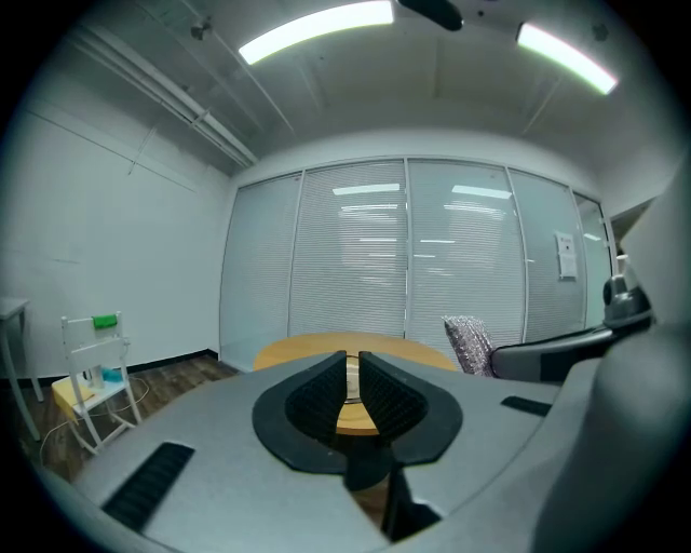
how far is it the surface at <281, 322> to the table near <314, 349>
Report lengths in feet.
2.6

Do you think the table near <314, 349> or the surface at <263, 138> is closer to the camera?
table near <314, 349>

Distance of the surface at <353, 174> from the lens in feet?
5.0

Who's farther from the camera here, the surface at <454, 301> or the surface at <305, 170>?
surface at <305, 170>

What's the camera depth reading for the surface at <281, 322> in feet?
4.9

